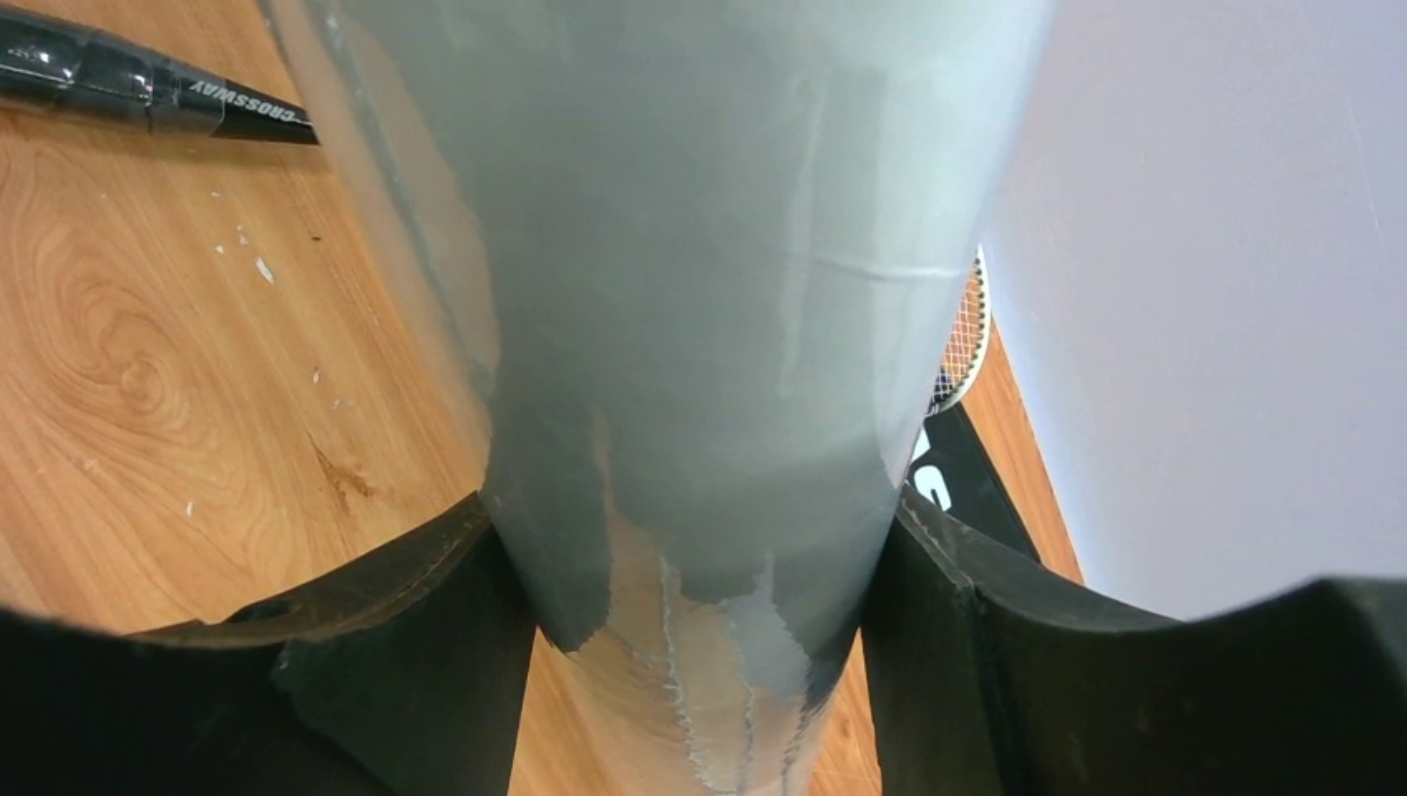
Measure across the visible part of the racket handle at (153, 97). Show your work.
Actual size ≈ 2.2 cm
Endpoints: (146, 131), (163, 55)
Size in the image = sqrt((163 - 146)^2 + (131 - 55)^2) = 78 px
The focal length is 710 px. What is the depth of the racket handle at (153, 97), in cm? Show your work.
Distance = focal length * actual size / size in the image = 710 * 2.2 / 78 = 20.0 cm
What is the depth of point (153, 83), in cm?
19.9
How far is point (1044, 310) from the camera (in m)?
0.583
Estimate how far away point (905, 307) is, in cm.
6.8
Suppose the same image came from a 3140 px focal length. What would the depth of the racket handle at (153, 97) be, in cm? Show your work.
Distance = focal length * actual size / size in the image = 3140 * 2.2 / 78 = 88.6 cm
